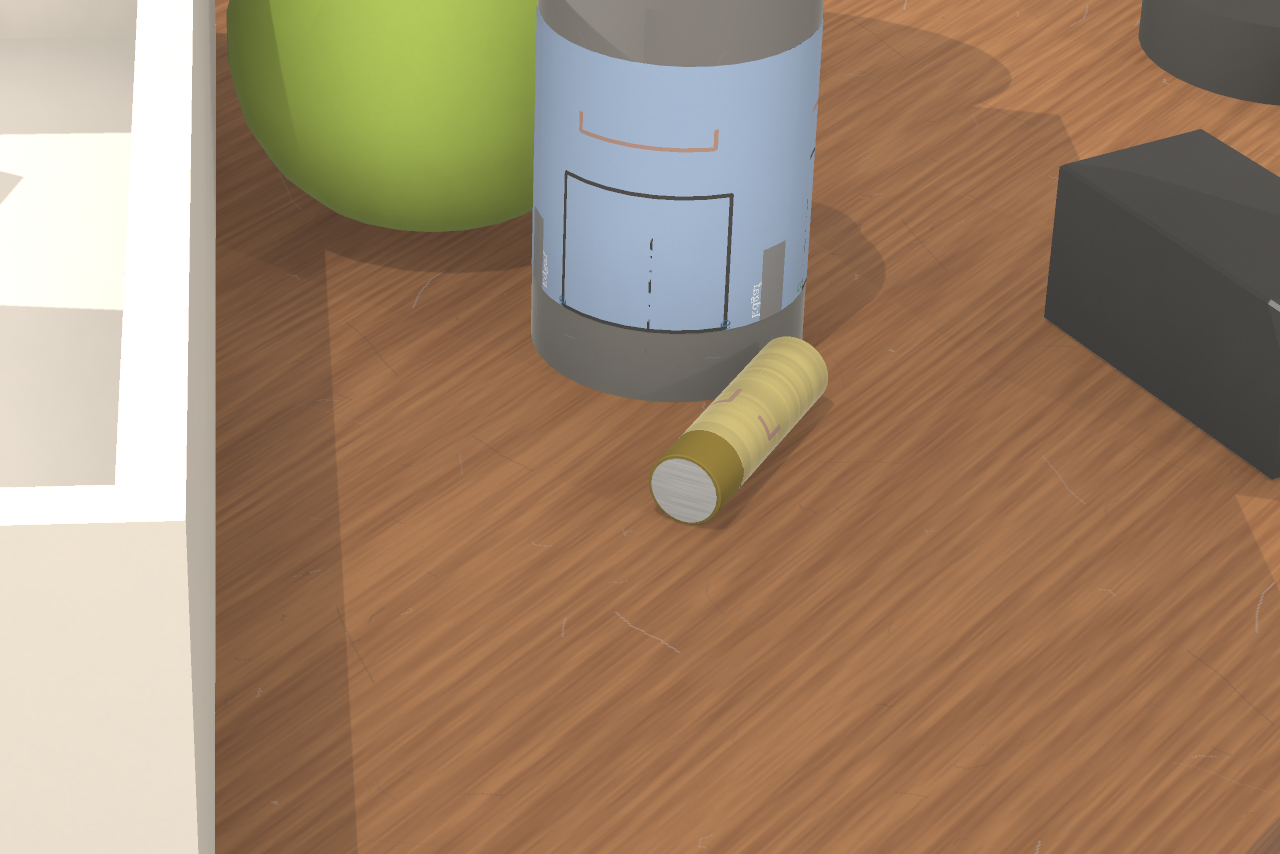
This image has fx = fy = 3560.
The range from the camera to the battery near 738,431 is 64.6 centimetres.
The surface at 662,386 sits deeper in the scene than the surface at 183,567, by 26.0 centimetres.
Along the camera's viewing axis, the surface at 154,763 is 43.3 centimetres out.
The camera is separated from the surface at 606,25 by 64.4 centimetres.
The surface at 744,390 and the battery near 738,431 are 1.3 centimetres apart.
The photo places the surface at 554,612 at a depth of 61.7 centimetres.
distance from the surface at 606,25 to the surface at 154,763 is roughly 24.6 centimetres
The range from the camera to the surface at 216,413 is 67.1 centimetres.
